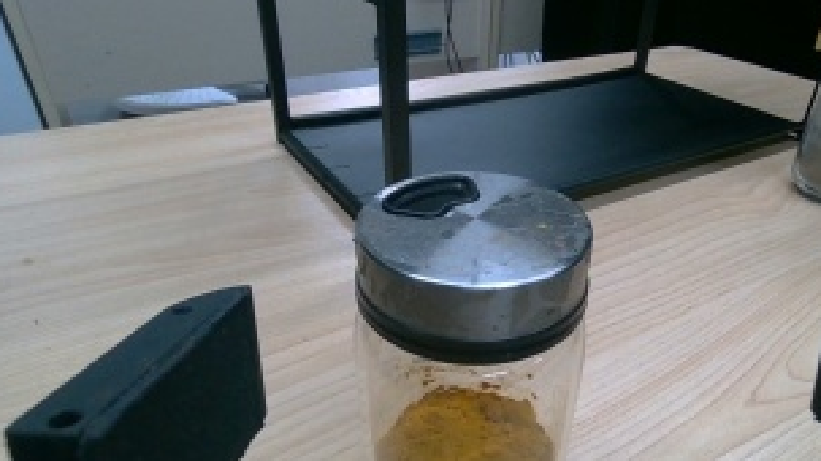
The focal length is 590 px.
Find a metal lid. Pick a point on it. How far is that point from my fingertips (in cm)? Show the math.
Where the fingertips would meet: at (523, 311), depth ≈ 11.4 cm
Metal lid: at (472, 237), depth ≈ 15.8 cm
Forward = object depth - fingertip depth = 15.8 - 11.4 = 4.4 cm
Right of the fingertips ≈ -1.0 cm
Down from the fingertips ≈ -1.7 cm
Distance = √(forward² + right² + down²) = √(4.4² + (-1.0)² + (-1.7)²) = 4.8 cm
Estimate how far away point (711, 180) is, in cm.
49.1
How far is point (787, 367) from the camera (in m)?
0.297
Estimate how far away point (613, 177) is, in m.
0.467
